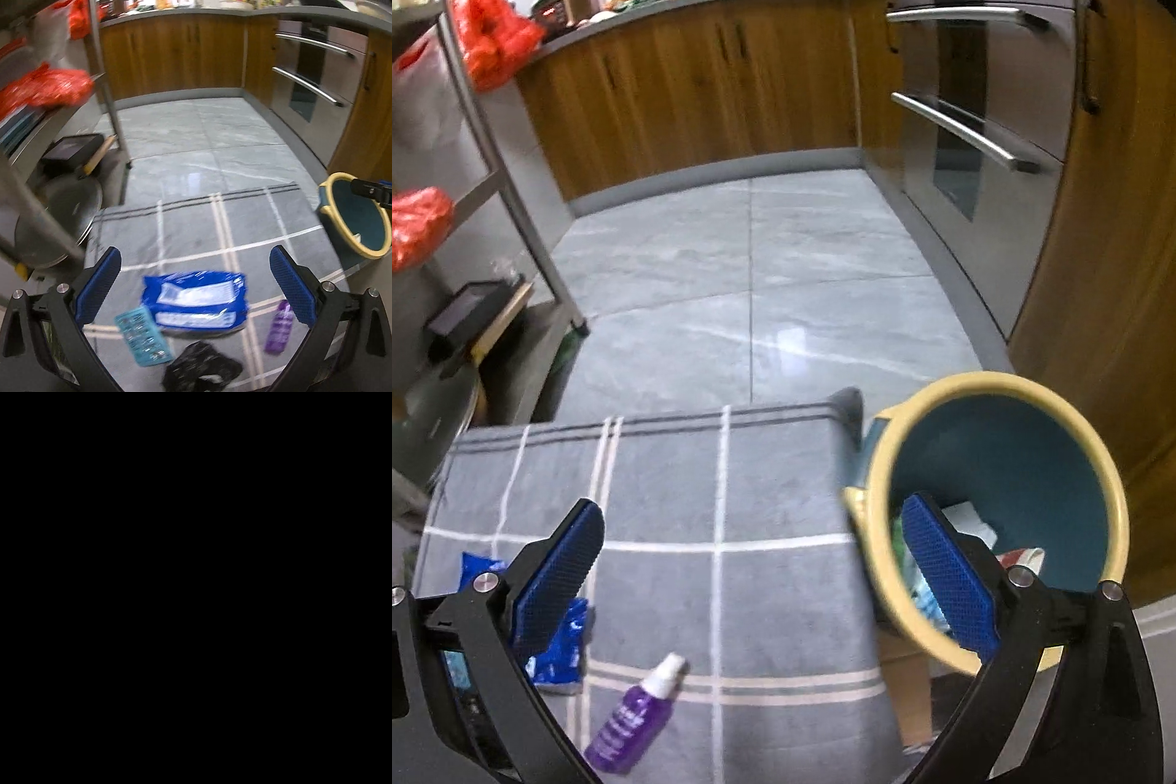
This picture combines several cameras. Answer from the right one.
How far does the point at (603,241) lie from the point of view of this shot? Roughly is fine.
115cm
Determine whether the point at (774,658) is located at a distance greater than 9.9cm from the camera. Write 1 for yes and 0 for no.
1
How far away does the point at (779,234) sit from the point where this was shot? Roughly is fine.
101cm
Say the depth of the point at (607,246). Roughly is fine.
111cm
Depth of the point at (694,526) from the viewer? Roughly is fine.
30cm
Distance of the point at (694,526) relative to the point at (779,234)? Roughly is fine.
91cm
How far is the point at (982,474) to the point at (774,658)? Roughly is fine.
32cm
